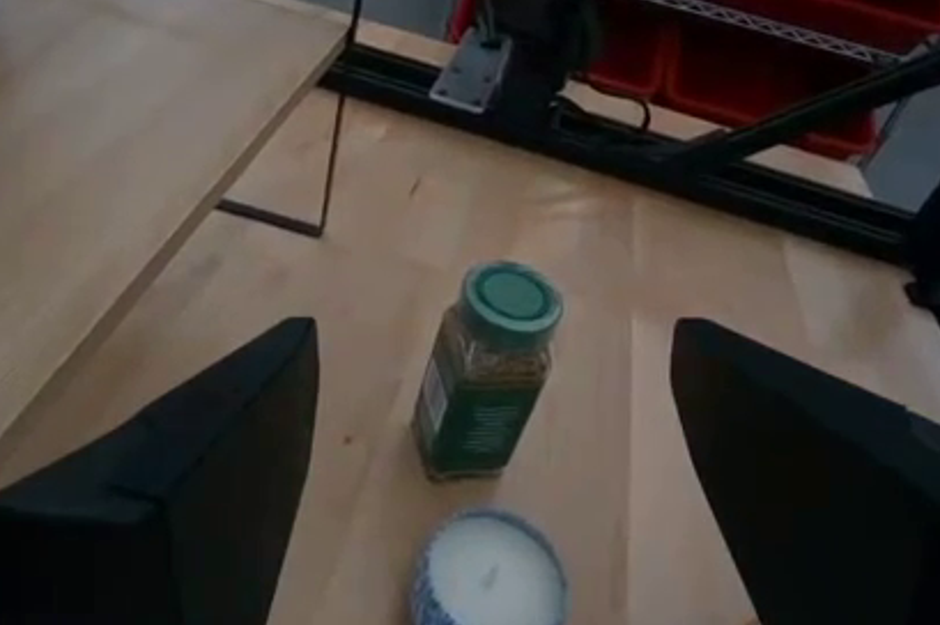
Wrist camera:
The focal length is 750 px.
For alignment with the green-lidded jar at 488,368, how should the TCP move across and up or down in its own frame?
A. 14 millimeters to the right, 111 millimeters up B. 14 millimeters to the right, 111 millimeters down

B

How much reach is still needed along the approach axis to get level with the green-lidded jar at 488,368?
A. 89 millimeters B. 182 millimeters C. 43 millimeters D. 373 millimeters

B

